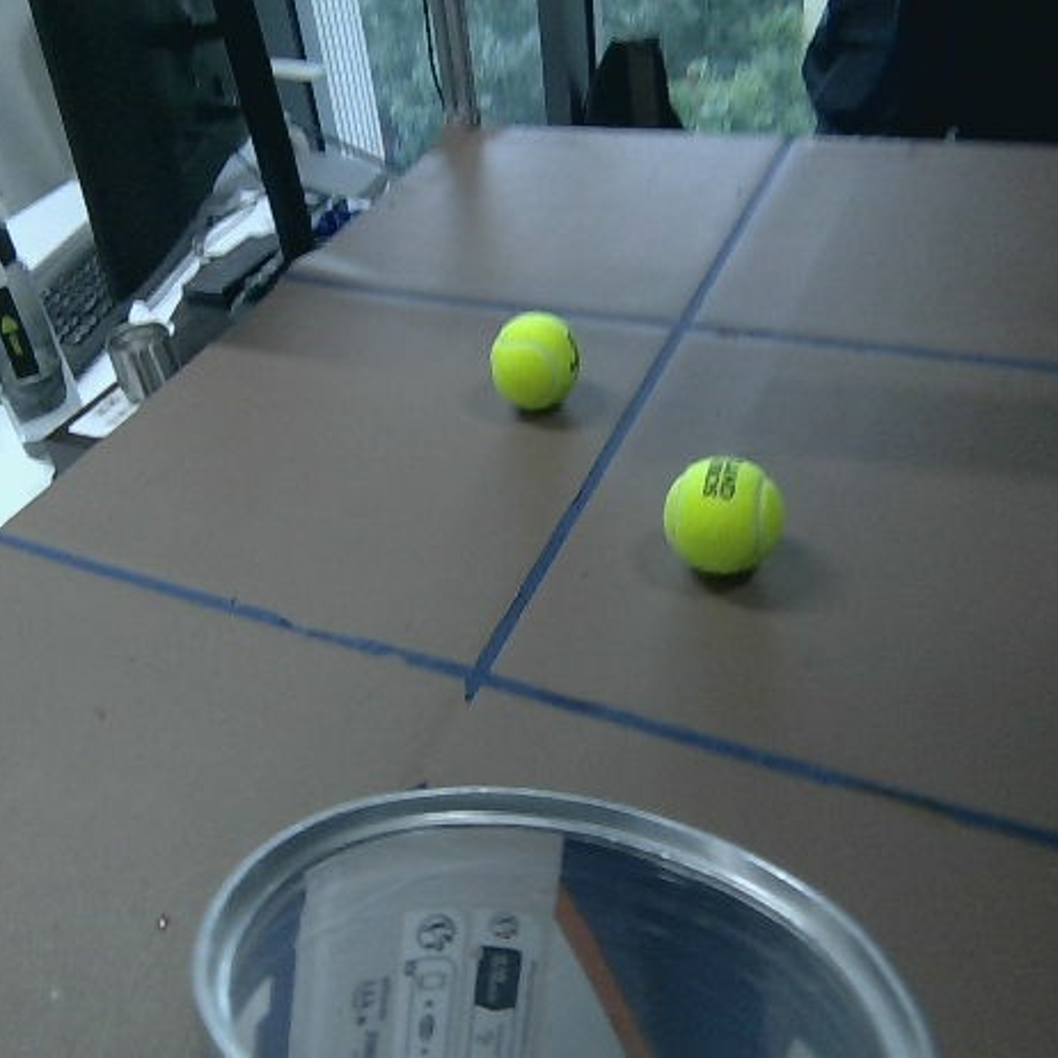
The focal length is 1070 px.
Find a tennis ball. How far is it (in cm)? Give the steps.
Pixel: (724, 507)
Edge pixels: (665, 515), (782, 515)
Span in the image = 782 − 665 = 117 px
Actual span ≈ 6.6 cm
Distance from the camera = focal length × actual span ÷ span in the image = 1070 × 6.6 ÷ 117 = 60.4 cm
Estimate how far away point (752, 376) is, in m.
0.813
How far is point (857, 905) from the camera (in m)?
0.472
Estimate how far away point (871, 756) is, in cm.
53.1
